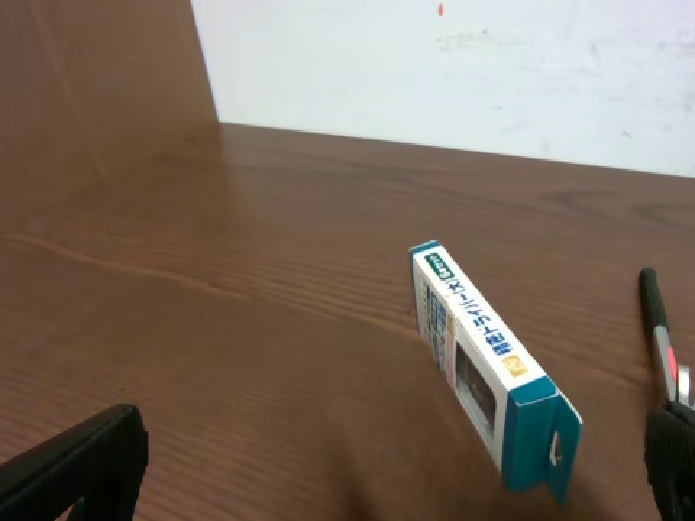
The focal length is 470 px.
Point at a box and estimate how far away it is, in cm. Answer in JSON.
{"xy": [523, 414], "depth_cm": 20.7}
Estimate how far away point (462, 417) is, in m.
0.288
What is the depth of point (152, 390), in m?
0.307
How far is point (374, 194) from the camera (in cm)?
52.8
